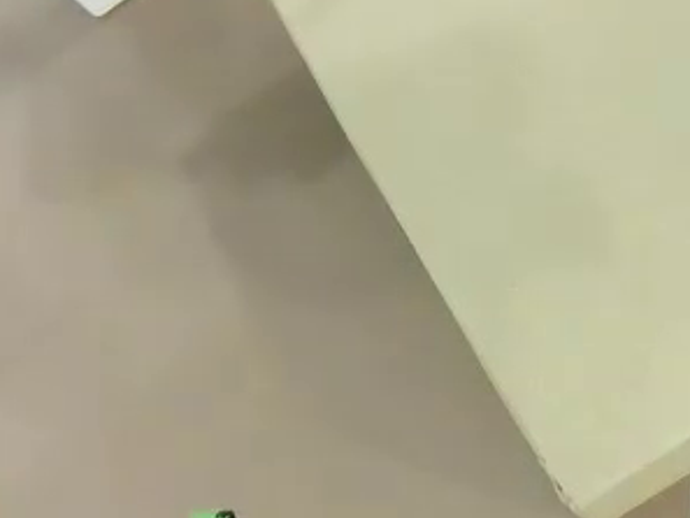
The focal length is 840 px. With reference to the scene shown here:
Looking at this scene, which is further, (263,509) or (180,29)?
(180,29)

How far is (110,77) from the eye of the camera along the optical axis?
1.979 ft

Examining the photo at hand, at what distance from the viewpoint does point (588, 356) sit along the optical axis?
0.28 meters

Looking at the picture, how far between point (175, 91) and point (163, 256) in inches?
4.88

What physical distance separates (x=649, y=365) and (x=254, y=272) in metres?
0.27

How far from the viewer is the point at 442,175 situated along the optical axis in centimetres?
32.4

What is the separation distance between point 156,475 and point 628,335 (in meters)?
0.29

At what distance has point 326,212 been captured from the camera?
0.48m

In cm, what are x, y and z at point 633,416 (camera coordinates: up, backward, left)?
(-5.3, -26.3, -9.3)

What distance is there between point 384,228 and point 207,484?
171mm

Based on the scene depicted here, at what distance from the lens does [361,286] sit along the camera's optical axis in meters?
0.46

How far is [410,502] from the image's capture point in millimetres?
404

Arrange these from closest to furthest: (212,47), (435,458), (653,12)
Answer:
(653,12)
(435,458)
(212,47)

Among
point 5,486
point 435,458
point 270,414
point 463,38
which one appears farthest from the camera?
point 5,486

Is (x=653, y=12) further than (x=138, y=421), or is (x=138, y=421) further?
(x=138, y=421)

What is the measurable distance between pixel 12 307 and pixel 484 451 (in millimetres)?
343

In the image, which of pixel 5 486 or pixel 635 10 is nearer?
pixel 635 10

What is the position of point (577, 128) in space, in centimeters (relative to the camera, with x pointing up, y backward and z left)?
(4.9, -30.9, -8.7)

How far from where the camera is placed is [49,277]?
1.814 ft

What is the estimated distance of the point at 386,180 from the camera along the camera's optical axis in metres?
0.33

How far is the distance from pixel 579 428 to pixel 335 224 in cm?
23.8

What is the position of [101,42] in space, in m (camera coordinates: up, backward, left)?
(0.164, -0.624, 0.192)

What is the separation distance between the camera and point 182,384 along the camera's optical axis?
18.90 inches
